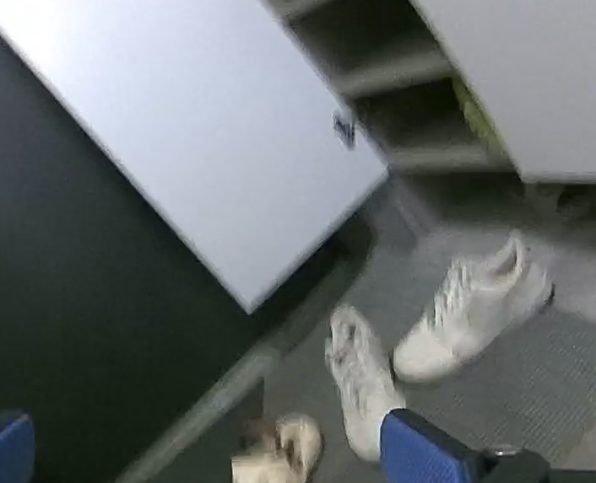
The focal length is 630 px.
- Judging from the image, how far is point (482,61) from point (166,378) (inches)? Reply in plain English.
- Point (166,378) lies at a distance from point (482,61) of about 33.5 inches.
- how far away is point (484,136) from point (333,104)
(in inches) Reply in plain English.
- The direct distance between point (333,104) and point (484,136) works out to 12.9 inches.
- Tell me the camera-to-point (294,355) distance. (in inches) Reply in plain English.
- The range from the camera to point (294,355) is 45.8 inches.
